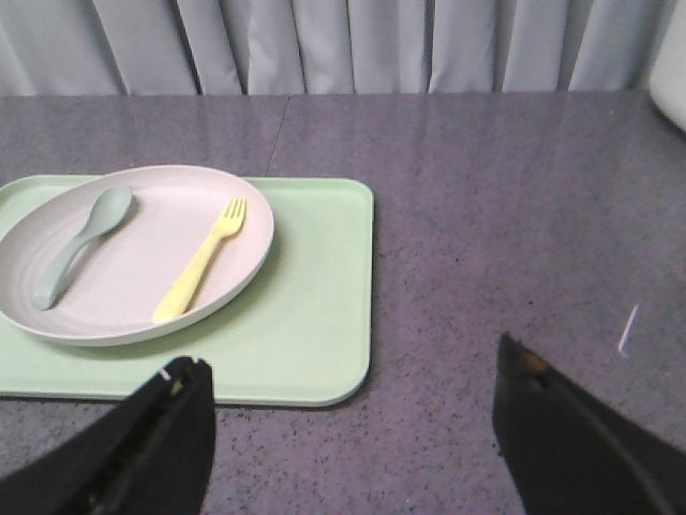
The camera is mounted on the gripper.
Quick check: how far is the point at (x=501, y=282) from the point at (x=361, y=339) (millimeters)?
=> roughly 129 mm
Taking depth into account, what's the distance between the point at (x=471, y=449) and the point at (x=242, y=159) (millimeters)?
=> Roughly 401 mm.
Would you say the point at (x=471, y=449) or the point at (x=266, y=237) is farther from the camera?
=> The more distant is the point at (x=266, y=237).
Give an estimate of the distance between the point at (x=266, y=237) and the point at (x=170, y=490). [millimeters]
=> Estimated: 354 mm.
